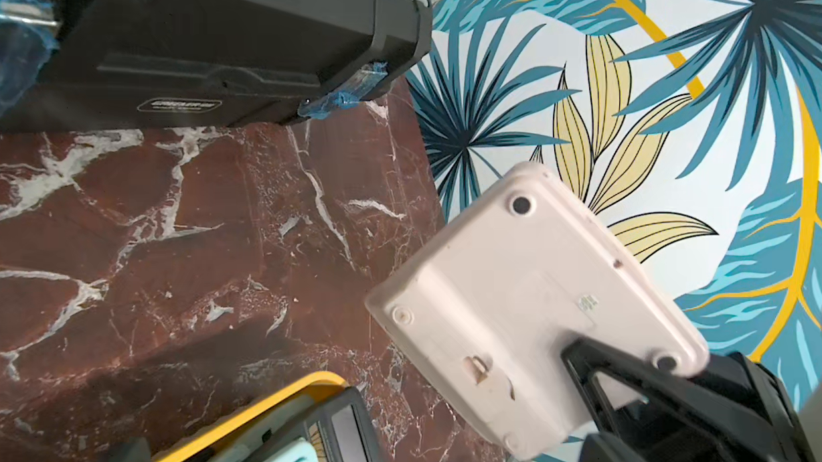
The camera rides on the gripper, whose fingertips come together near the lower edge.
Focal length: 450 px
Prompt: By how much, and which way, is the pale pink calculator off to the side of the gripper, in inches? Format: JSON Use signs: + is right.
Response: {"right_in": 3.1}

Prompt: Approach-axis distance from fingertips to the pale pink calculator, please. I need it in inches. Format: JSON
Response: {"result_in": 4.4}

